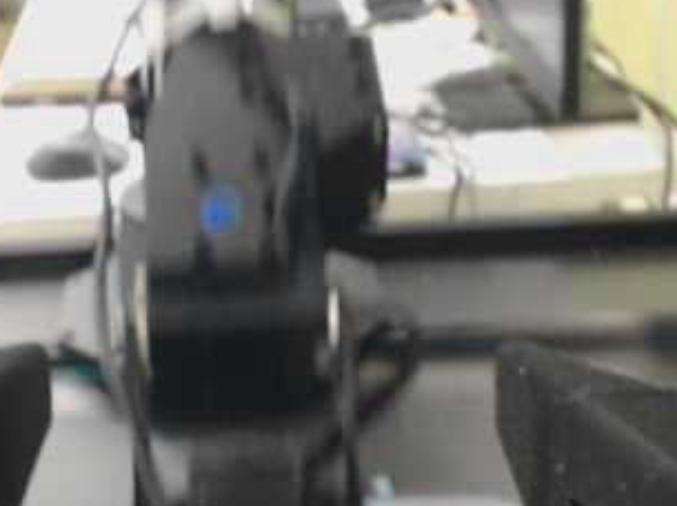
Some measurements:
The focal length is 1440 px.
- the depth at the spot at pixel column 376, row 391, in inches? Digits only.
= 27.8
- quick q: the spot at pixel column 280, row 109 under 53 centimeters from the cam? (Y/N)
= Y
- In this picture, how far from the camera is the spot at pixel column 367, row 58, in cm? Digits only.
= 48.6
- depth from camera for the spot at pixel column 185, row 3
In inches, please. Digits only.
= 17.1
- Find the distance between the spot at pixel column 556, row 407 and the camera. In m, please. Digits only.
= 0.144
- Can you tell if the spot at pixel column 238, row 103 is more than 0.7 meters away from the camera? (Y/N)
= N
